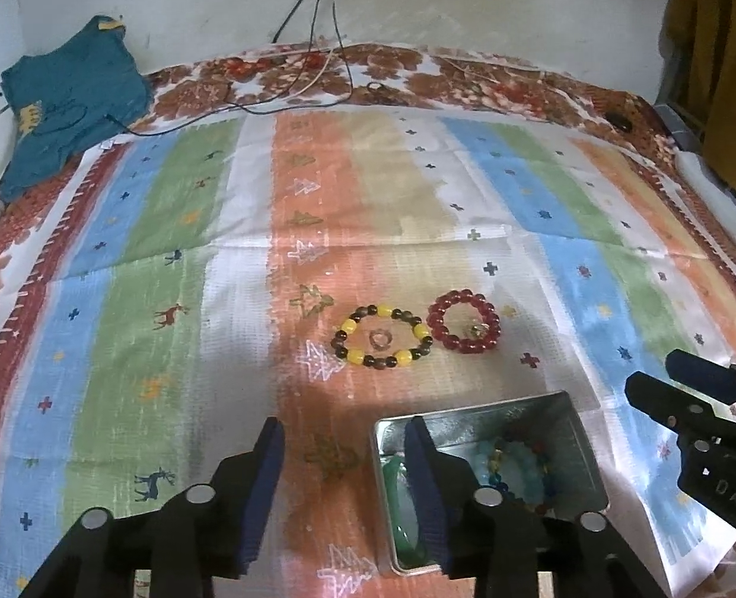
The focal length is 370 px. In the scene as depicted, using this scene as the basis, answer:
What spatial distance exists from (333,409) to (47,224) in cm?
54.9

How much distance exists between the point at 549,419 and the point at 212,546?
24.0 cm

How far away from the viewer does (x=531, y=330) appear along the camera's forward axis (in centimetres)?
33.4

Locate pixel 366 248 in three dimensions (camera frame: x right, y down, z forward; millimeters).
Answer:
(-2, -54, 389)

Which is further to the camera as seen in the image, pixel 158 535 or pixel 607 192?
pixel 607 192

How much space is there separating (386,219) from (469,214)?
110 mm

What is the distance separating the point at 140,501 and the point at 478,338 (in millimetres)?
316

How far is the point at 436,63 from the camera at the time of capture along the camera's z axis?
2.677 feet

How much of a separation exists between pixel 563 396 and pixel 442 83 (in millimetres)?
829

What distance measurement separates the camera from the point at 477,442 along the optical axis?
243 mm

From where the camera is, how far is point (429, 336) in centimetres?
32.0

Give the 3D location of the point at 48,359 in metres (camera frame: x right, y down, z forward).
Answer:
(-0.325, 0.051, 0.262)

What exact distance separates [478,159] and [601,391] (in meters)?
0.42

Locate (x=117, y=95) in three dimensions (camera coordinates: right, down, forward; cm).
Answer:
(-57.7, -51.2, 61.6)

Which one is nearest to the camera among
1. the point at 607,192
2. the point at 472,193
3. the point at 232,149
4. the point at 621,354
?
the point at 621,354

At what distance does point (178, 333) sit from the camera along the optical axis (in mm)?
298

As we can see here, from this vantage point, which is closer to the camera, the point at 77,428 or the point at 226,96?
the point at 77,428

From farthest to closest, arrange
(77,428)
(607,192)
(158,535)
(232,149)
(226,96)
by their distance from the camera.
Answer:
(226,96) → (607,192) → (232,149) → (77,428) → (158,535)

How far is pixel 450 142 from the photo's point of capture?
59.1 centimetres

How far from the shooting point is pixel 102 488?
19.5 centimetres

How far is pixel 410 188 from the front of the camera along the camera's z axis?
475mm

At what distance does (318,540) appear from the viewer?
19.5 centimetres

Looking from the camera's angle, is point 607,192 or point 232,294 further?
point 607,192
